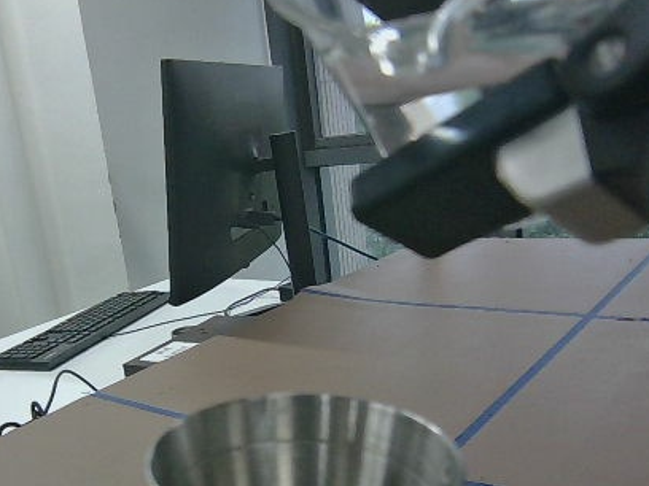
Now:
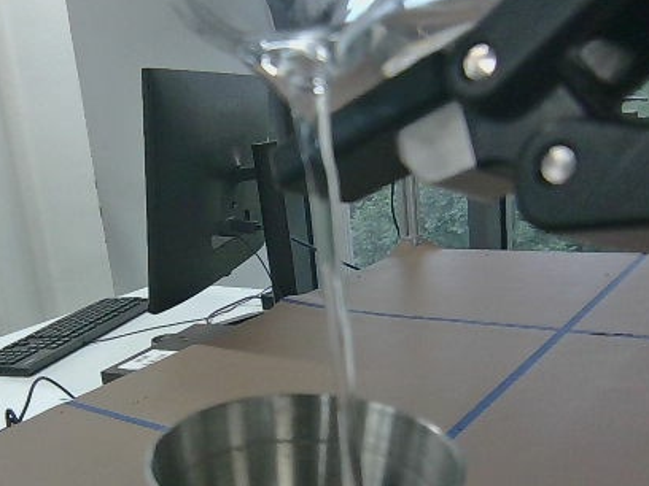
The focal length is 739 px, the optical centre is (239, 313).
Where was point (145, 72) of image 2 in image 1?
[164, 63]
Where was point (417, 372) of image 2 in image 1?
[442, 360]
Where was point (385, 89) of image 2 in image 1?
moved
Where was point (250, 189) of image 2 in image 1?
[268, 180]
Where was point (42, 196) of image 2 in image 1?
[56, 192]
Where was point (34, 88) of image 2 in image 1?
[47, 84]
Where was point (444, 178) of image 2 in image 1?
moved
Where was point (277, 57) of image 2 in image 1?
moved
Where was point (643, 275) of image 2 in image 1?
out of view
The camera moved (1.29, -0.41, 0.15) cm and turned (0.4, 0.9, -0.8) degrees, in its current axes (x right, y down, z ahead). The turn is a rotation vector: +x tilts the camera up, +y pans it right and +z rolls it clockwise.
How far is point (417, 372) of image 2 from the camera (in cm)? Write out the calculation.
Match in image 1: (442, 360)
Lens distortion: small
Without the rotation = (442, 360) rotated by (-0.4, -0.9, 0.8) degrees = (429, 368)
Disparity in x = 429 - 417 = 12 px
Pixels from centre = 429 - 239 = 190 px
Depth = (focal length × move right - pixels from centre × move ahead) / disparity = (739 × 1.29 - 190 × 0.15) / 12 = (953.31 - 28.5) / 12 = 924.81 / 12 = 77.1 cm
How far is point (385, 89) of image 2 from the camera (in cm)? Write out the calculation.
Match in image 1: it moved, so can't triangulate
Depth by eye ≈ 13.6 cm
